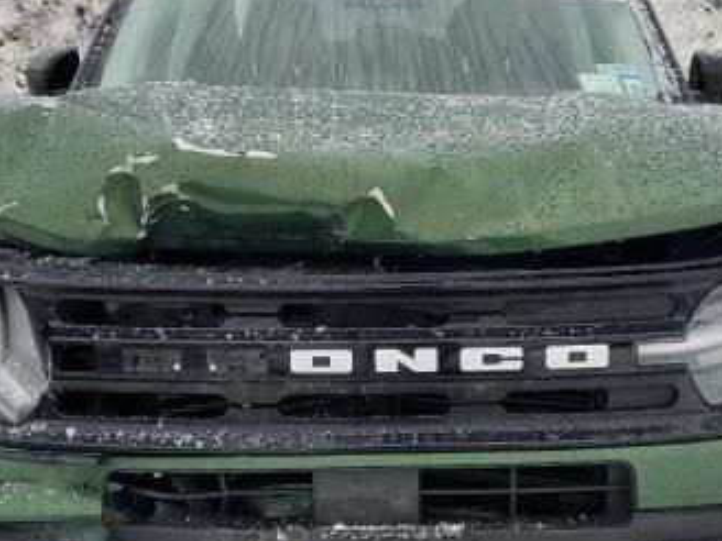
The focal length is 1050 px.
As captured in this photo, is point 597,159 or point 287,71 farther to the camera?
point 287,71

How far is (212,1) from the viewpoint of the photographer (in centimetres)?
337

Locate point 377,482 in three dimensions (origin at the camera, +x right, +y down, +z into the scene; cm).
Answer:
(3, 36, 175)

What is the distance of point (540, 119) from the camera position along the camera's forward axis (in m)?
2.14

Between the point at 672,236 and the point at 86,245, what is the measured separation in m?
1.03

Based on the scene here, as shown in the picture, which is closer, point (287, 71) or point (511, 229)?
point (511, 229)

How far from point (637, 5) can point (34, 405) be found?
92.6 inches

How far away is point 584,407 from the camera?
181cm

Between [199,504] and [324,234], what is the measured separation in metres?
0.52

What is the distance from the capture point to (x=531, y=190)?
1.81 meters

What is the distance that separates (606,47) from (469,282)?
5.59 feet

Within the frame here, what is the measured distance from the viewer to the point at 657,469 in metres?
1.74

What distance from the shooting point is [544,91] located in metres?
3.00

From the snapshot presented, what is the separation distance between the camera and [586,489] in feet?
5.84

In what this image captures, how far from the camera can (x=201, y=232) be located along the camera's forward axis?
181 cm

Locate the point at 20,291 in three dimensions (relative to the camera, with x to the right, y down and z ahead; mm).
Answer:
(-591, 37, 1831)

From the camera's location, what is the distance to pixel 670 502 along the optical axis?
1750mm

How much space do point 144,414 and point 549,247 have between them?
758 mm

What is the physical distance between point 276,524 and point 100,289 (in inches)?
19.5

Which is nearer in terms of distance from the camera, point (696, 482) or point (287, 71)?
point (696, 482)

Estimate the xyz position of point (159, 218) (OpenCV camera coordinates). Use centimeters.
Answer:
(-34, -9, 180)
